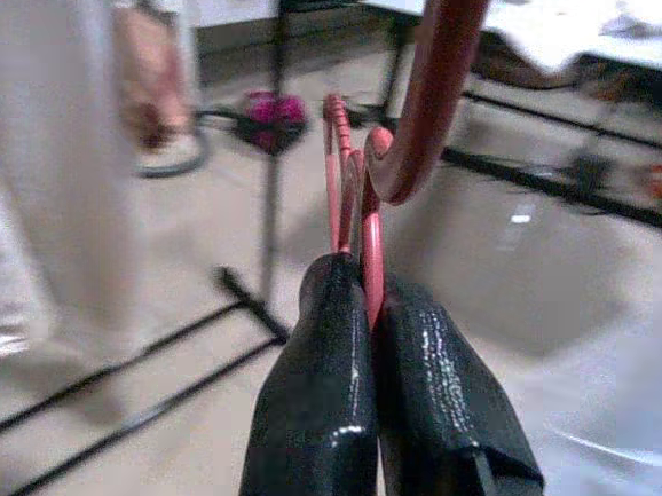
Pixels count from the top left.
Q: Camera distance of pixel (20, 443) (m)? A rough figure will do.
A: 0.82m.
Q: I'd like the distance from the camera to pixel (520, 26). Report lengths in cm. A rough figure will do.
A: 74cm.
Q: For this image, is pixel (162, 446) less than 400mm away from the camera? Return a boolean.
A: False
